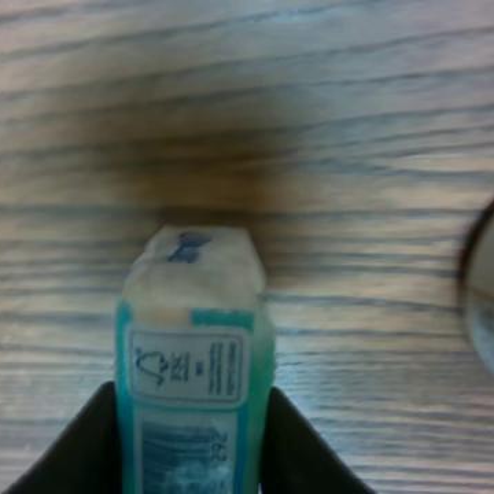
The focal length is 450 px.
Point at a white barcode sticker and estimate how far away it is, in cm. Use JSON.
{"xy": [187, 441], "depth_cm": 7.1}
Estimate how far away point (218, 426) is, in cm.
7.1
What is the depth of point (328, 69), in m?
0.103
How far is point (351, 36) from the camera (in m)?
0.101
